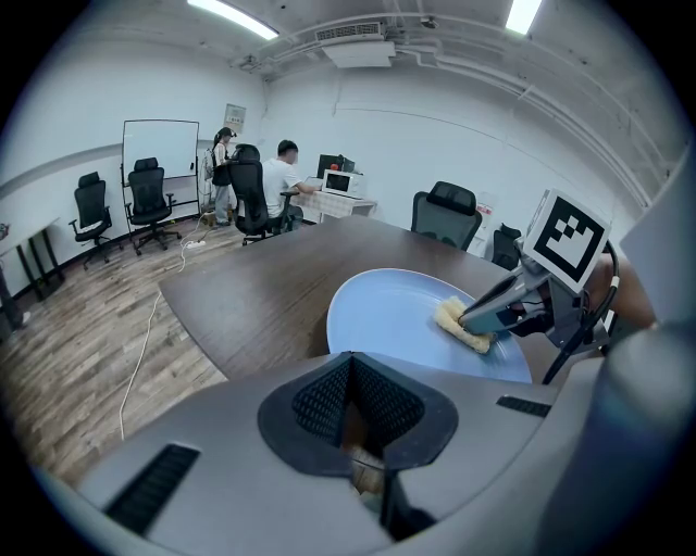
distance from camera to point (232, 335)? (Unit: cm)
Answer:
That's 14.3 centimetres.
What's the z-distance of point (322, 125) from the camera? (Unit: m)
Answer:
Estimated at 2.373 metres.
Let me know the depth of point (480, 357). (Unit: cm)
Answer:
It's about 16.6 centimetres away.
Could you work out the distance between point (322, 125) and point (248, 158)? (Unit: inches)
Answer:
About 85.0 inches, straight-line.
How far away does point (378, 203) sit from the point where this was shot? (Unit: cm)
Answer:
254.7 centimetres or so.
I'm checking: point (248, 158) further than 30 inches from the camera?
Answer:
yes
